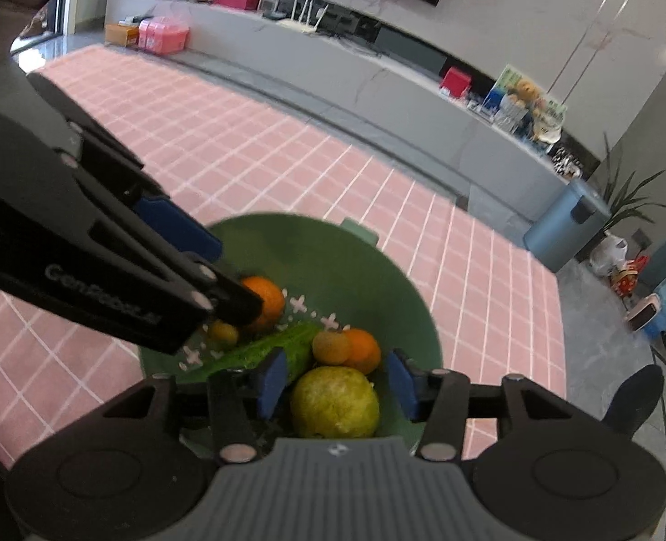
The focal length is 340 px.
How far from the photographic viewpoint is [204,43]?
1.548 meters

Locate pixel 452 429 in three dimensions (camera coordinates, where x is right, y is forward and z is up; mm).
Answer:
(25, 63, -34)

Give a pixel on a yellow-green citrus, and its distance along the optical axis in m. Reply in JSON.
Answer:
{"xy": [335, 400], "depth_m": 0.192}

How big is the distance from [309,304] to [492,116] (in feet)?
5.233

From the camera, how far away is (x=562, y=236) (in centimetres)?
117.8

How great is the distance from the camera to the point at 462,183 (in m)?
1.505

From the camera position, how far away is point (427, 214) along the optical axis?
463 millimetres

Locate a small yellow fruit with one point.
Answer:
[224,334]

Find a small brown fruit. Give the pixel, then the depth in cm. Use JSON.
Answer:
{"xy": [331, 347], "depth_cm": 22.2}

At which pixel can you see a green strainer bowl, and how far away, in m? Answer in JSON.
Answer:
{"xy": [390, 286], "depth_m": 0.258}

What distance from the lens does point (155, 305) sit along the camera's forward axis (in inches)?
3.29

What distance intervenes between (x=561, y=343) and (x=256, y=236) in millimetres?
427

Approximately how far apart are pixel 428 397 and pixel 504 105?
5.601 ft

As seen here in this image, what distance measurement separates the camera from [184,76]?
0.518 meters

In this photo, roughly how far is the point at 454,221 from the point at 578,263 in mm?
1557

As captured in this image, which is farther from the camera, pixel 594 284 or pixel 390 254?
pixel 594 284

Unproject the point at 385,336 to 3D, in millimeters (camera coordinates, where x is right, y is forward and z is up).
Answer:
(42, 263, -52)

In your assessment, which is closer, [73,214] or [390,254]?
[73,214]

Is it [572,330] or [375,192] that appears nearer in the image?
[375,192]

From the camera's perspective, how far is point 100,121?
37.1 cm

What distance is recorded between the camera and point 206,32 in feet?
4.908

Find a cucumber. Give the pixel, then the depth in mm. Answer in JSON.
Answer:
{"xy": [295, 339], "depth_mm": 227}
